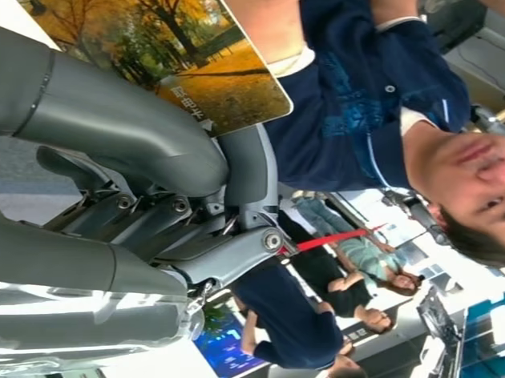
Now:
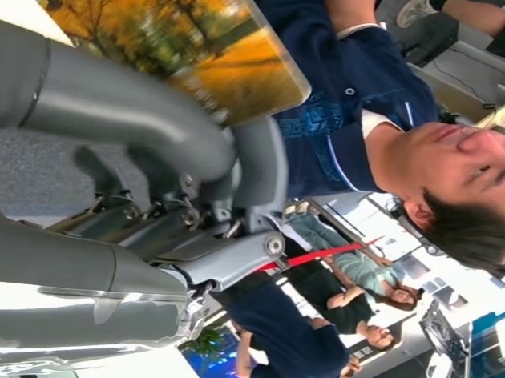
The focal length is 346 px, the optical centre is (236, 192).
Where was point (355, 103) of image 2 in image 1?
[395, 101]
